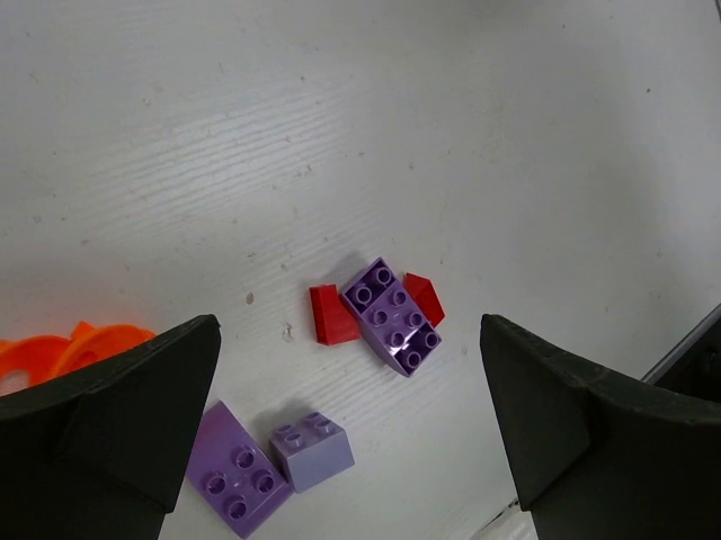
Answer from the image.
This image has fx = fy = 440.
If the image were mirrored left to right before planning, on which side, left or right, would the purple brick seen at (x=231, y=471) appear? right
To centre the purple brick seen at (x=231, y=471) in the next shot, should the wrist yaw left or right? left
